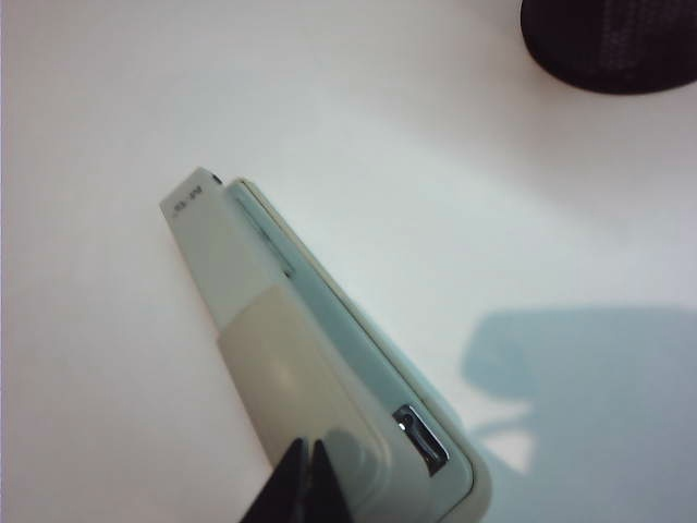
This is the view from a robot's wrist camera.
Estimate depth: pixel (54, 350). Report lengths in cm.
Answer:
23.2 centimeters.
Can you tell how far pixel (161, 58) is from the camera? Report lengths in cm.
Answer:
27.5 centimeters.
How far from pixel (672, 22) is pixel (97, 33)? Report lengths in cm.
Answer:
30.7 centimeters.
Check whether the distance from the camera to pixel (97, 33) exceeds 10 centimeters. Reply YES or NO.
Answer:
YES.
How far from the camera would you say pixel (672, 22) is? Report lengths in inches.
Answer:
6.0 inches.
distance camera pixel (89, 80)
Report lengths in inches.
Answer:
11.5 inches.
